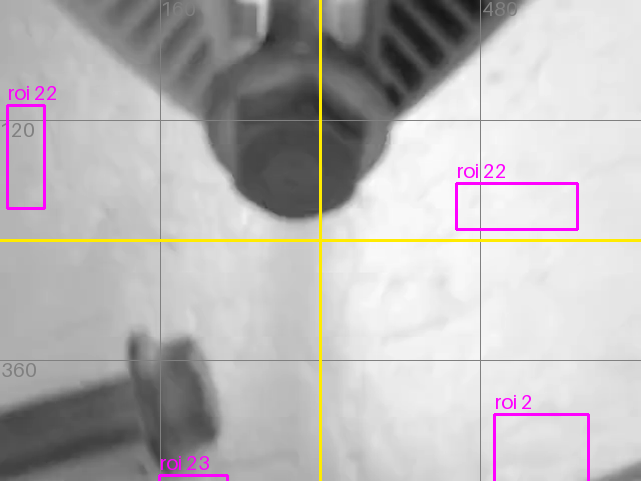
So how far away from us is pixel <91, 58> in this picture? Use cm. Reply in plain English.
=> Roughly 14 cm from the viewpoint.
